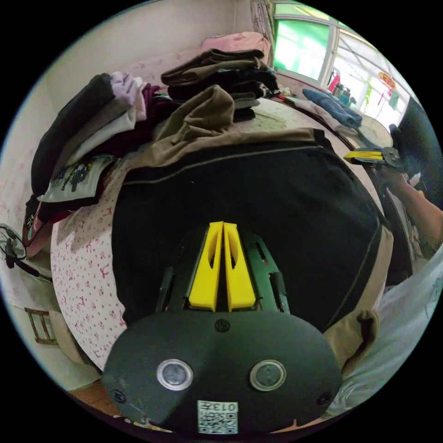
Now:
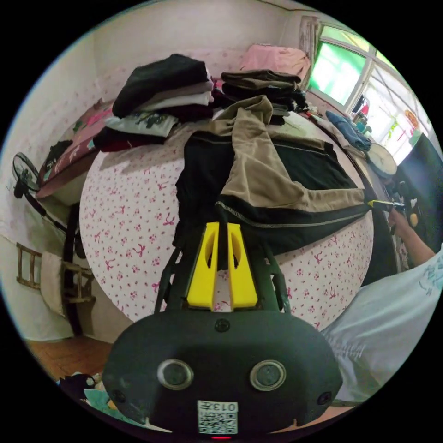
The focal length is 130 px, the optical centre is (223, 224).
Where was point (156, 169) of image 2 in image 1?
[96, 245]
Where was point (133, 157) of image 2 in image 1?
[76, 225]
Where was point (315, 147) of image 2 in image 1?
[303, 140]
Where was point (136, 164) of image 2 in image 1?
[79, 236]
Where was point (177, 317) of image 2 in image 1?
on the gripper
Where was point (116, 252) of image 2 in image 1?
[97, 348]
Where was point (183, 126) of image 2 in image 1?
[123, 161]
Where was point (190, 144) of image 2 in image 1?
[121, 198]
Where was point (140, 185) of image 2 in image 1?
[87, 271]
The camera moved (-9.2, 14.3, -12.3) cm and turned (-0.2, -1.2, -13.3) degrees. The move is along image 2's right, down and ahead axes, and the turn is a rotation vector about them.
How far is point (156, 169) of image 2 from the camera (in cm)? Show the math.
In image 1: (96, 245)
Lens distortion: too large to triangulate
Estimated depth ≈ 33.6 cm
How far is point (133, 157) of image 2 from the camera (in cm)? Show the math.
In image 1: (76, 225)
Lens distortion: too large to triangulate
Estimated depth ≈ 35.5 cm
